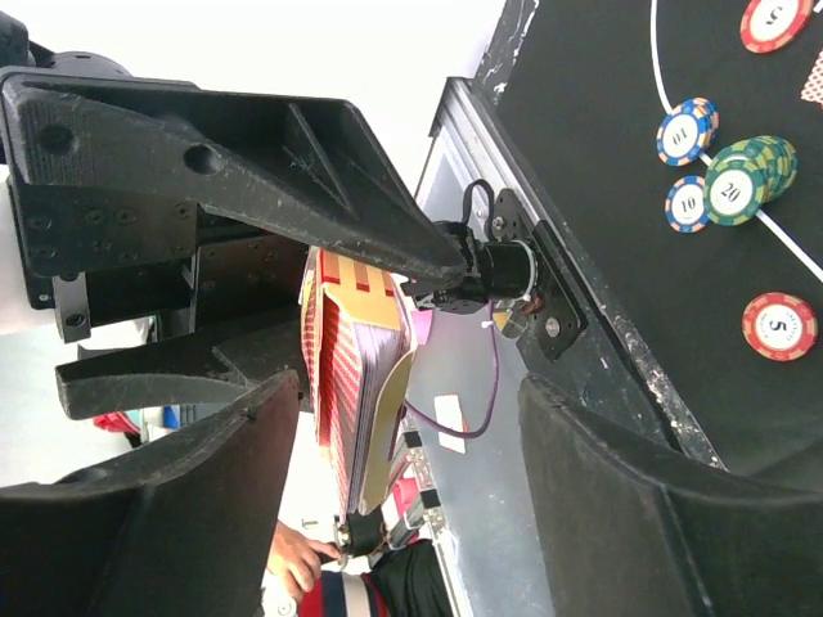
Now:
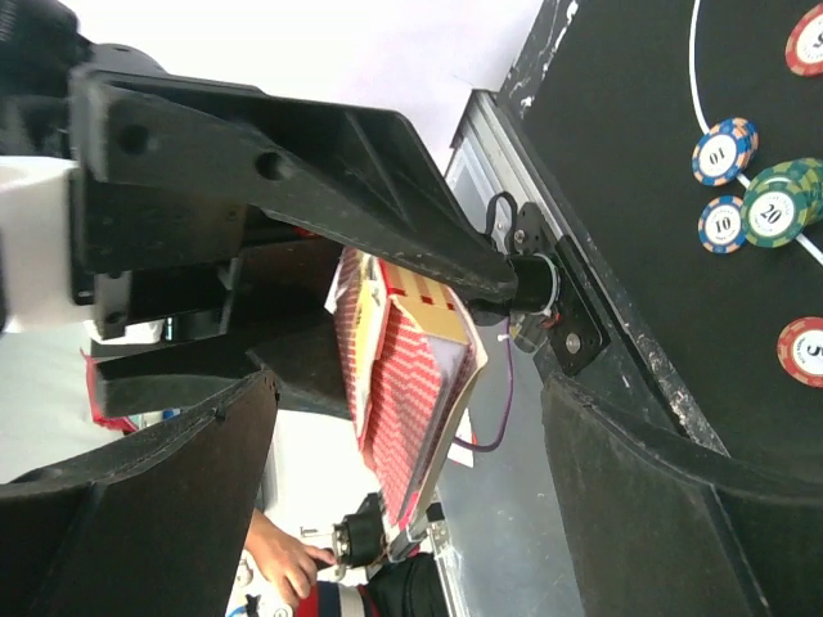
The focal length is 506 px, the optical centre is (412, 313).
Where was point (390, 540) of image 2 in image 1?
[389, 528]
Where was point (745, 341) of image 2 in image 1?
[713, 318]
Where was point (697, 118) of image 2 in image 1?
[660, 99]
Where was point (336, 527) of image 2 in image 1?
[336, 518]
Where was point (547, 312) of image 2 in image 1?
[526, 298]
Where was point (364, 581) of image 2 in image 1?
[367, 569]
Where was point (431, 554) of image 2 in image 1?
[430, 540]
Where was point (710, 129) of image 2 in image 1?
[673, 109]
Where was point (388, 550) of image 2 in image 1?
[388, 538]
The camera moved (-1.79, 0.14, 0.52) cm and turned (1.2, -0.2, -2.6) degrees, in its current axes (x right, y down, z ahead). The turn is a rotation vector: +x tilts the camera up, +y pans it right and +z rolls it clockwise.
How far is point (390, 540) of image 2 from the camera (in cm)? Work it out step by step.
Match in image 1: (389, 528)
Lens distortion: small
Corrected for the turn = (389, 528) rotated by (-1.2, 0.2, 2.6) degrees = (381, 539)
Shift in x = 381 - 390 = -9 px, too small to triangulate
Estimated depth: about 101.3 cm
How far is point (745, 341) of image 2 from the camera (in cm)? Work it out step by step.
Match in image 1: (713, 318)
Lens distortion: small
Corrected for the turn = (713, 318) rotated by (-1.2, 0.2, 2.6) degrees = (715, 342)
Shift in x = 715 - 745 = -30 px
Pixels from centre = 715 - 412 = 303 px
Depth = (focal length * move right - pixels from centre * move ahead) / shift = (506 * (-1.79) - 303 * 0.52) / (-30) = (-905.74 - 157.56) / (-30) = -1063.3 / (-30) = 35.4 cm
